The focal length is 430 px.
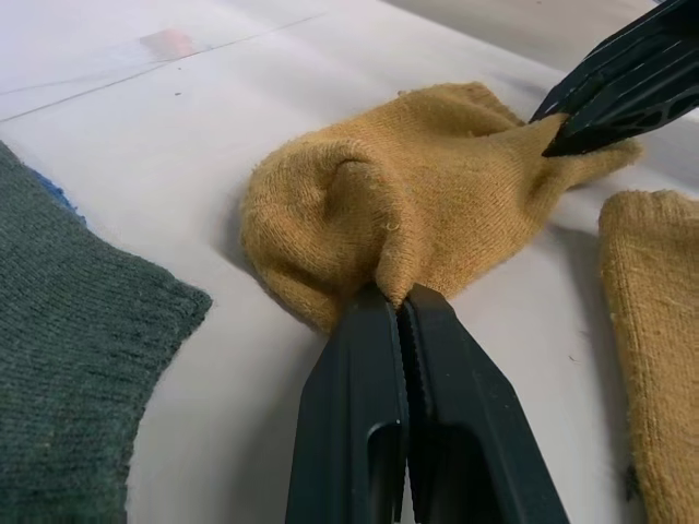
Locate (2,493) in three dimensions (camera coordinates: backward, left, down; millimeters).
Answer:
(-66, 54, 36)

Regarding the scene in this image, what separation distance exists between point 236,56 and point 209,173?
0.356 feet

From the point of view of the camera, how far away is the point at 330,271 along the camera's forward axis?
0.334 feet

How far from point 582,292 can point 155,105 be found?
169mm

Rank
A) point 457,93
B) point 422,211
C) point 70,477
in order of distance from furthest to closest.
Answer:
1. point 457,93
2. point 422,211
3. point 70,477

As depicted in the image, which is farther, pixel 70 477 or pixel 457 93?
pixel 457 93

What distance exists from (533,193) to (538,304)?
0.04 meters

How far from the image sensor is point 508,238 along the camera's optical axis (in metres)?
0.12

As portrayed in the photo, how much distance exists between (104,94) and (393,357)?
0.567ft

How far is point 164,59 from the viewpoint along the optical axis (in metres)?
0.20

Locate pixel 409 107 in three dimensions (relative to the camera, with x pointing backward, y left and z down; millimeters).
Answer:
(-160, -22, -59)

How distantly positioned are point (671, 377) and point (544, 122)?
9.6 centimetres

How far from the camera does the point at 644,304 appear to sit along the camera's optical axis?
11.2 centimetres

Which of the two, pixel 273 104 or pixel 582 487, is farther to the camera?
pixel 273 104

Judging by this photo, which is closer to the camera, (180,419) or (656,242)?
(180,419)

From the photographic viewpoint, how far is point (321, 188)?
10.7 centimetres

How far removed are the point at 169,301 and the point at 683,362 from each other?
11.8cm

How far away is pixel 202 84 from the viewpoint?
189 mm

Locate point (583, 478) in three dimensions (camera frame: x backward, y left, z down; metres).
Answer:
(-0.085, -0.046, 0.042)

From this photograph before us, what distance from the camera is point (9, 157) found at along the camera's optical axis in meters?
0.12

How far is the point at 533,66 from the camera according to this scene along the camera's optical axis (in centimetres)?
25.1

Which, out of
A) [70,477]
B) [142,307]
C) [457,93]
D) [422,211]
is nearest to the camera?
[70,477]

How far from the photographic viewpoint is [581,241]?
5.38 inches
